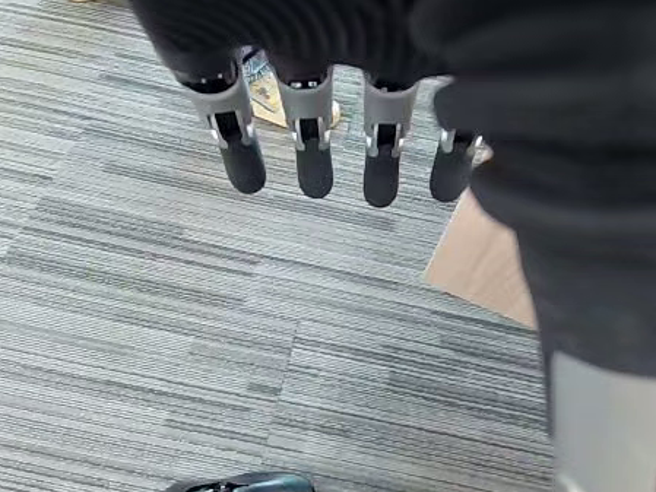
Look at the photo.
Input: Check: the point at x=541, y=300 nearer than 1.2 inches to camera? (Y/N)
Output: N
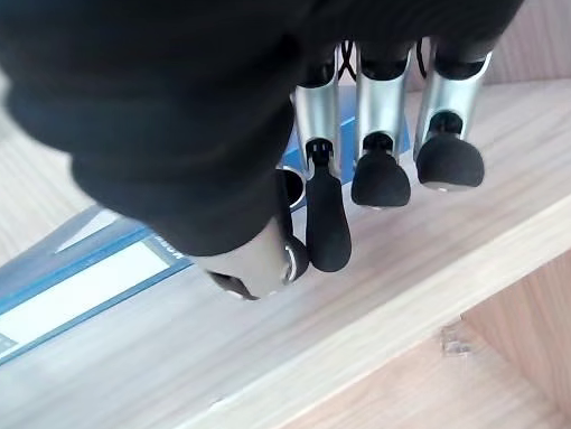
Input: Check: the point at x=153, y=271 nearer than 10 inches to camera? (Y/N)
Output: Y
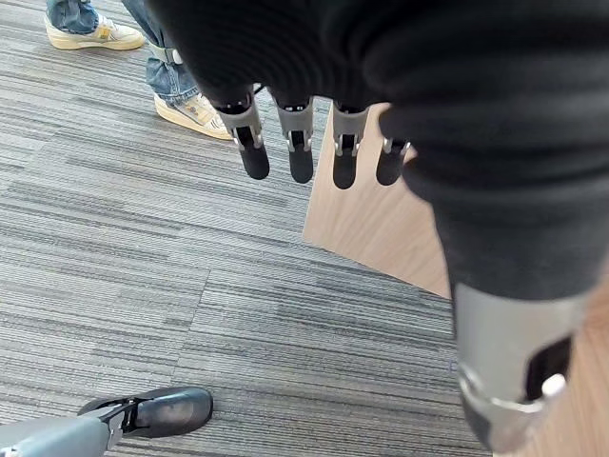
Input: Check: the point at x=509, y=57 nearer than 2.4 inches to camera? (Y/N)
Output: Y
